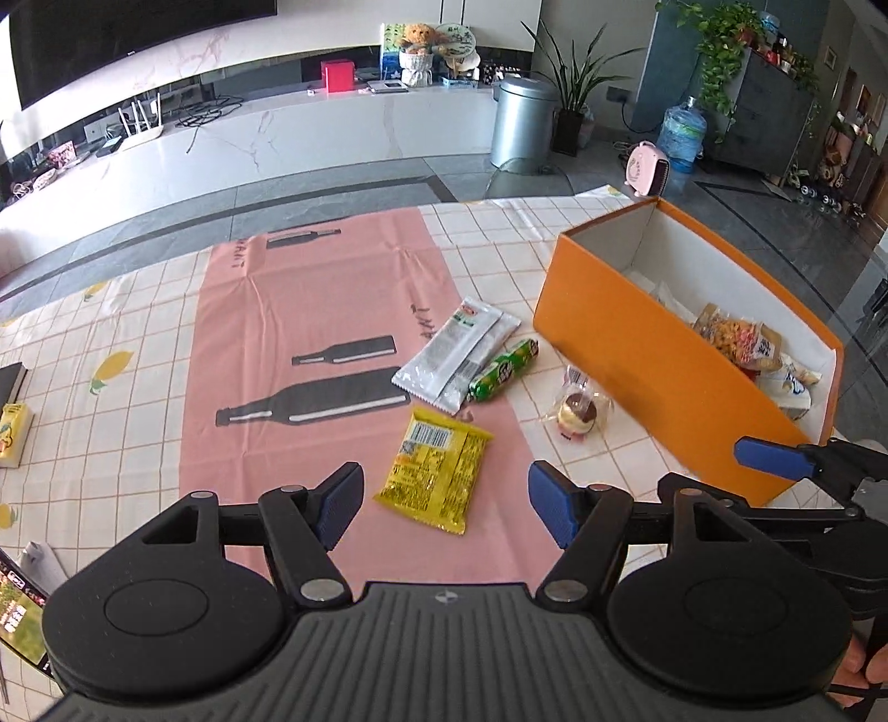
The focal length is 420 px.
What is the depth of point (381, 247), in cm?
49.4
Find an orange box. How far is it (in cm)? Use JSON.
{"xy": [655, 382], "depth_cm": 32.3}
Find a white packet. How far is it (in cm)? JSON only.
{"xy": [453, 355], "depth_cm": 37.9}
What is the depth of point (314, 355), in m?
0.382
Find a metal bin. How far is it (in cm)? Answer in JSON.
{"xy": [525, 119], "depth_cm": 142.7}
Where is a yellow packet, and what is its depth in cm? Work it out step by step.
Position in the image: (436, 470)
Edge pixels: (397, 456), (475, 484)
Span in pixels = √((475 − 397)² + (484 − 456)²) = 83 px
True span ≈ 6.3 cm
Depth = focal length × true span ÷ span in pixels = 420 × 6.3 ÷ 83 = 31.9 cm
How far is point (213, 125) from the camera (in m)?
1.182
